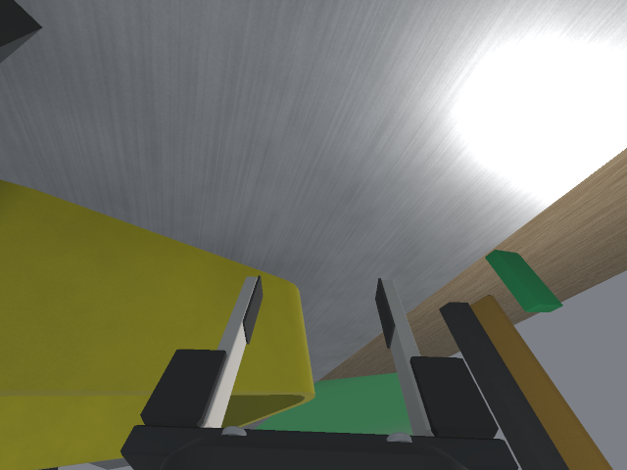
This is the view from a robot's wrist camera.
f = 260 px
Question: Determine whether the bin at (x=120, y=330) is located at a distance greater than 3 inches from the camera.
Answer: yes

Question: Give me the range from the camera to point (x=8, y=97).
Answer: approx. 3.6 inches

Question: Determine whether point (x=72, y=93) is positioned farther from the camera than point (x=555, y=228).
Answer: no

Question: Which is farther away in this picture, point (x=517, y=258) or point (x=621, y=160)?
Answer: point (x=517, y=258)

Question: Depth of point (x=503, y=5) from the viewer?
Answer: approx. 3.8 inches

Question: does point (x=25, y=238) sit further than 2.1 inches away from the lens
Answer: yes

